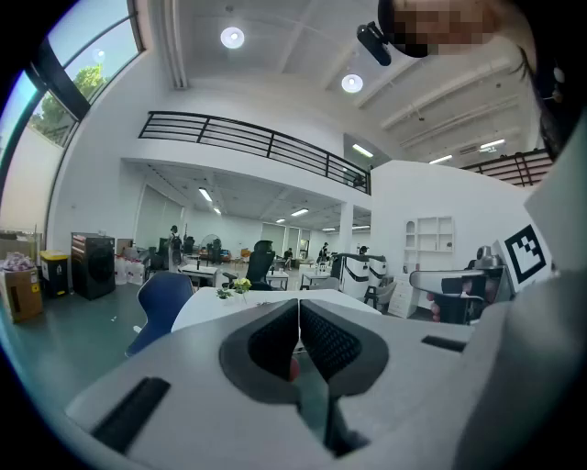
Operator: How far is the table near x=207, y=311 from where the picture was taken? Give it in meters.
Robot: 0.577 meters
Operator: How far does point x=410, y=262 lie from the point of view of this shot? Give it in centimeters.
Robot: 229.0 centimeters
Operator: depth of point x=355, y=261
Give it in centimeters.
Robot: 239.2 centimeters
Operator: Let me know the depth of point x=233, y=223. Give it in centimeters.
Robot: 586.8 centimeters
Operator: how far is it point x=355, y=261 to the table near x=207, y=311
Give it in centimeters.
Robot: 238.7 centimeters
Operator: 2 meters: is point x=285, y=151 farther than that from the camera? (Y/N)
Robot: Y
